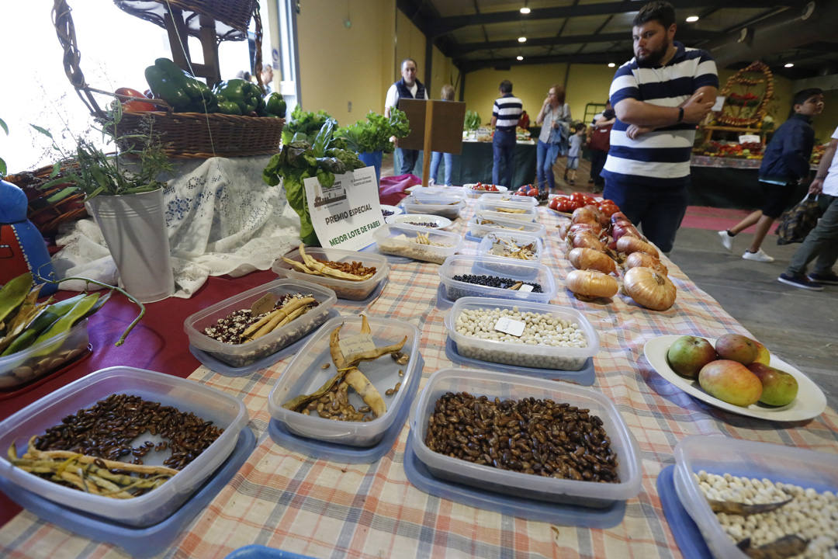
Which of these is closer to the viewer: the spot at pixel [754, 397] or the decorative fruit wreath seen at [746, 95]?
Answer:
spot at pixel [754, 397]
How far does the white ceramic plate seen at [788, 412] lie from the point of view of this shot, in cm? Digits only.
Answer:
49.1
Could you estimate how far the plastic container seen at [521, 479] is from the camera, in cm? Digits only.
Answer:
40.1
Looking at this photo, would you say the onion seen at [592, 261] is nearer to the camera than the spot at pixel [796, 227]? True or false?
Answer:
True.
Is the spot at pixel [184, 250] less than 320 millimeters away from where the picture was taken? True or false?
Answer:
False.
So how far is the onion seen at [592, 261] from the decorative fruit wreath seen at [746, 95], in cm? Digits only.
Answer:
377.9
